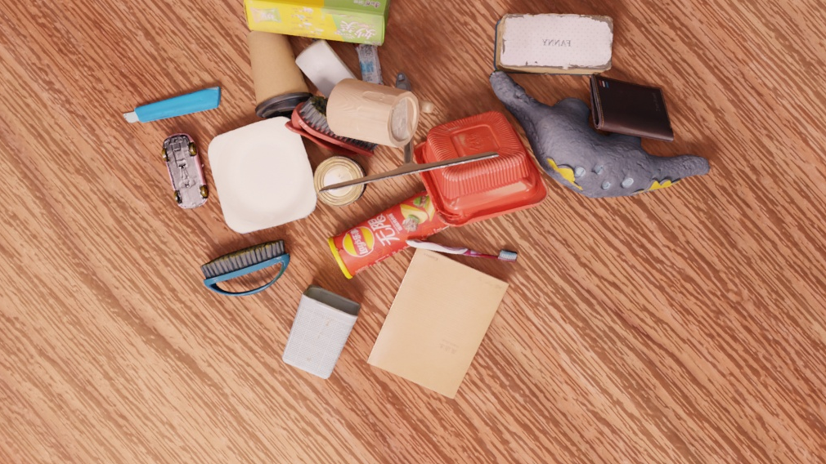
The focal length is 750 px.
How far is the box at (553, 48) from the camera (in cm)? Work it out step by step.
Edges: (495, 41), (613, 44)
True size across the line of sight ≈ 17.9 cm
Size in pixels = √((613 - 495)² + (44 - 41)²) = 118 px
Depth = focal length · true size / size in pixels = 750 · 17.9 / 118 = 113.8 cm
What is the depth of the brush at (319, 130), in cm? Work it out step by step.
Edges: (294, 108), (375, 149)
True size across the line of sight ≈ 13.6 cm
Size in pixels = √((375 - 294)² + (149 - 108)²) = 91 px
Depth = focal length · true size / size in pixels = 750 · 13.6 / 91 = 112.1 cm
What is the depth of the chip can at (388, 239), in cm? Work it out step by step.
Edges: (335, 260), (435, 207)
True size across the line of sight ≈ 17.3 cm
Size in pixels = √((435 - 335)² + (260 - 207)²) = 113 px
Depth = focal length · true size / size in pixels = 750 · 17.3 / 113 = 114.8 cm
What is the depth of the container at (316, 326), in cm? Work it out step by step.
Edges: (335, 293), (303, 371)
True size across the line of sight ≈ 12.9 cm
Size in pixels = √((335 - 303)² + (371 - 293)²) = 84 px
Depth = focal length · true size / size in pixels = 750 · 12.9 / 84 = 115.2 cm
